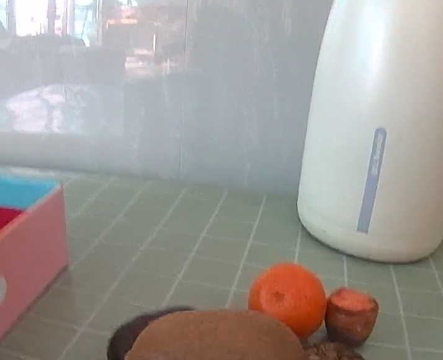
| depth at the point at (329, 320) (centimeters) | 22.8 |
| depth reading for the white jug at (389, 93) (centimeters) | 29.0 |
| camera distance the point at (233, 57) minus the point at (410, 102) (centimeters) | 14.8 |
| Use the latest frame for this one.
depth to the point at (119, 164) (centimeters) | 49.7 |
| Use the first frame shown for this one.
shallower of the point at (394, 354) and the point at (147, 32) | point at (394, 354) |
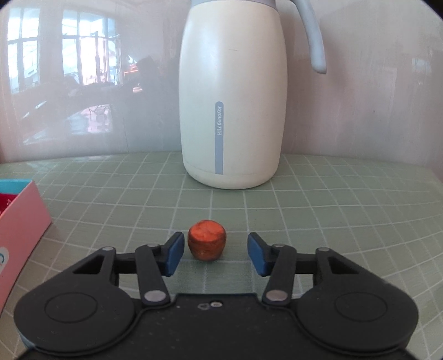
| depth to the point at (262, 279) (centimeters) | 14.0 |
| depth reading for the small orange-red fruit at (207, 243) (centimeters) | 14.0 |
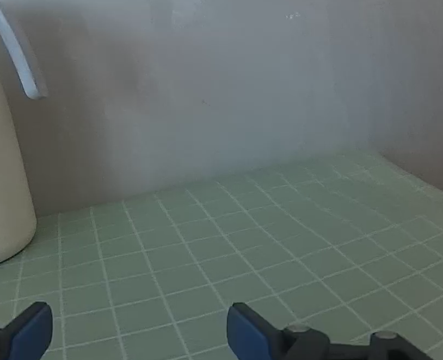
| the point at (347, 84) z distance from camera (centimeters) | 54.2 |
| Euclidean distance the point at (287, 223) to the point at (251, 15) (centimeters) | 26.2 |
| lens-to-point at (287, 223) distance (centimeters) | 36.9 |
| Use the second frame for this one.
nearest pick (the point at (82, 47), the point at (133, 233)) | point at (133, 233) |
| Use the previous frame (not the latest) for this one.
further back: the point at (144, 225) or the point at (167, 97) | point at (167, 97) |
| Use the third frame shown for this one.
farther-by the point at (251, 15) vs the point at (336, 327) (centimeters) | 24.1 |
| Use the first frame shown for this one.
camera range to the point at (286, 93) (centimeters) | 43.5 |
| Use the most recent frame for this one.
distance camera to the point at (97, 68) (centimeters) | 42.5 |
